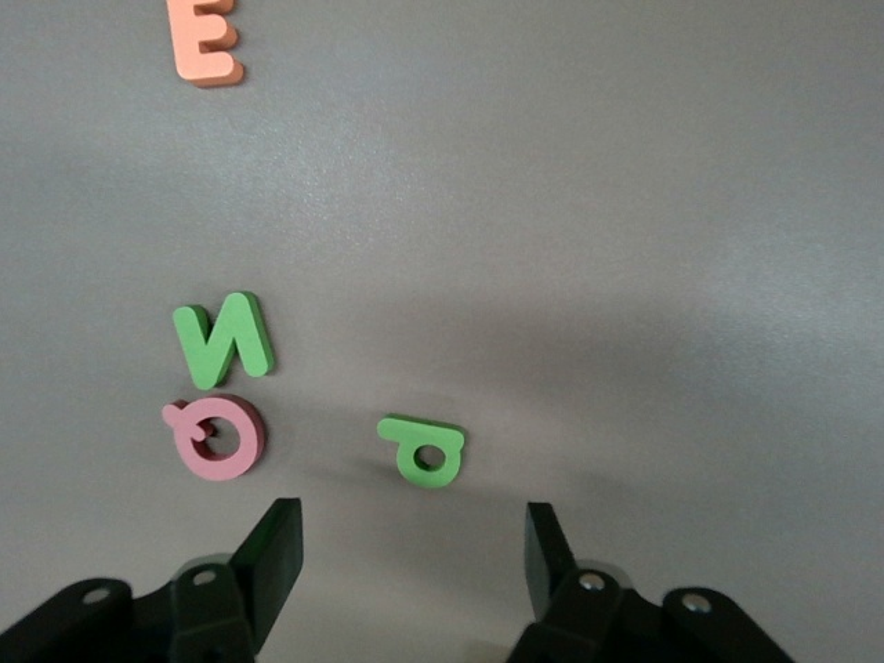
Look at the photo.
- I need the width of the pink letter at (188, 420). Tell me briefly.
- About 0.03 metres.
